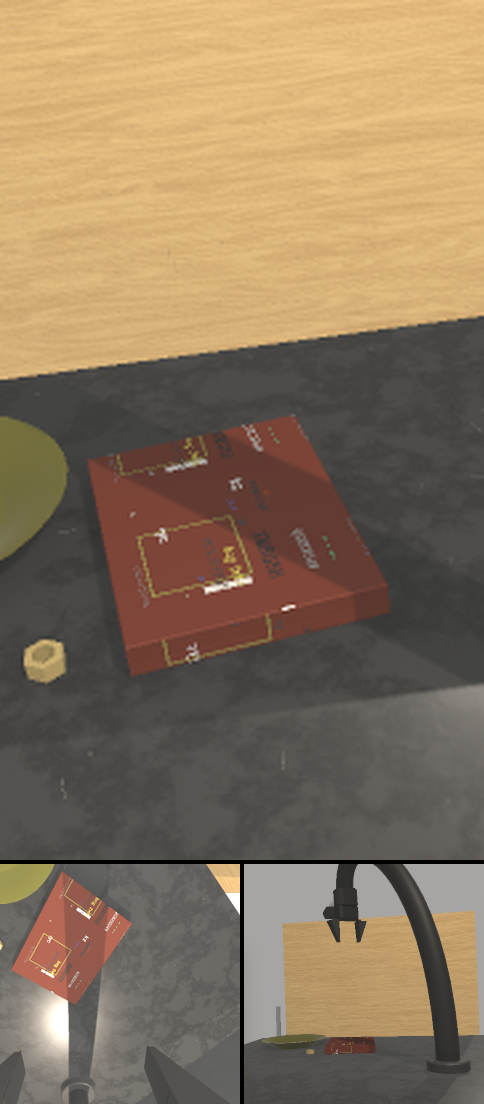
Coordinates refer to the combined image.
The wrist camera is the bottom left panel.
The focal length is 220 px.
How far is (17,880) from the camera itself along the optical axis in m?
0.331

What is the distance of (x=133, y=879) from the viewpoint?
1.258ft

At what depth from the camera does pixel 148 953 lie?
1.432ft

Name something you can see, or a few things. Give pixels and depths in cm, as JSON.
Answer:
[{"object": "box", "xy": [70, 940], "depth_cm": 37.3}]

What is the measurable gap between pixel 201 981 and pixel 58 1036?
1.068 feet

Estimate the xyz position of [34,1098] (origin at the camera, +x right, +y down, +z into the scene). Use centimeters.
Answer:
(-22.6, 30.6, 51.5)

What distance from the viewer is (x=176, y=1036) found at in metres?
0.530

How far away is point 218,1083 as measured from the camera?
0.582m

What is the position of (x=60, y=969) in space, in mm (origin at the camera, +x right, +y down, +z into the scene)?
(-110, -25, 387)

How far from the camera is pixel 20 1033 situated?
43.8 centimetres

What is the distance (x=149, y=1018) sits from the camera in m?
0.495

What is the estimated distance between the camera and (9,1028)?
0.427 meters
